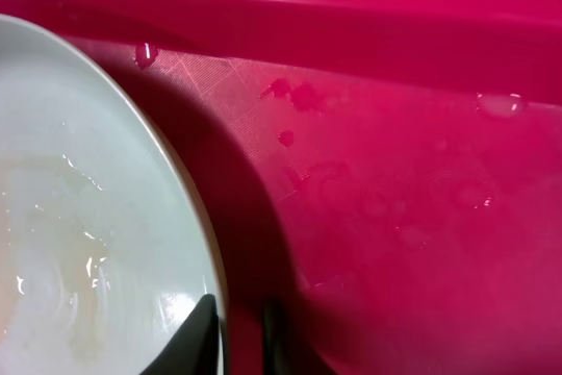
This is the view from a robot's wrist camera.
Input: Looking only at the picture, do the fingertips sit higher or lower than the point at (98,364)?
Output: higher
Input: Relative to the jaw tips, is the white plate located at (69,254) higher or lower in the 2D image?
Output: higher
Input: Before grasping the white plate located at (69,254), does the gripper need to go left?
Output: yes
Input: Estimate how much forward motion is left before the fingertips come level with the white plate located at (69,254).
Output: 2.6 cm
